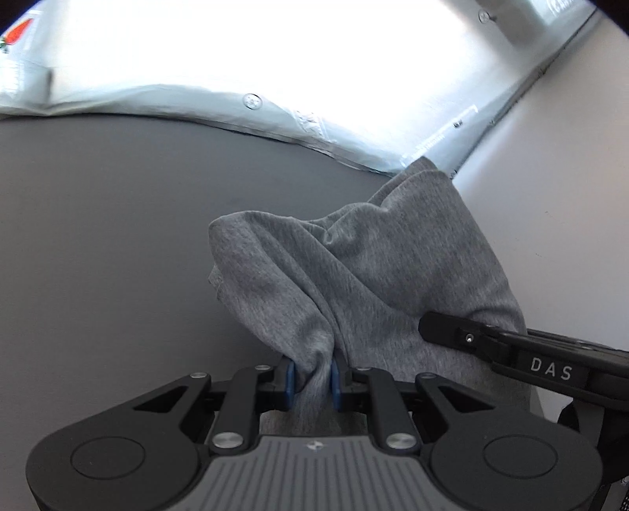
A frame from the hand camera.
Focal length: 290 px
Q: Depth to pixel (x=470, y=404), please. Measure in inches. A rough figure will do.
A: About 3 in.
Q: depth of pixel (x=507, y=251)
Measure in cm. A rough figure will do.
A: About 58 cm.
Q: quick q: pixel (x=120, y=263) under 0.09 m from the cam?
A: No.
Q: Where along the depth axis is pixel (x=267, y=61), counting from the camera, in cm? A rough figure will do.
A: About 39 cm.
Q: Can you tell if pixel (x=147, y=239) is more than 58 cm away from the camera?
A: No.
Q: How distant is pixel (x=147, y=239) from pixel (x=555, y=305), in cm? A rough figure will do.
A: About 72 cm.
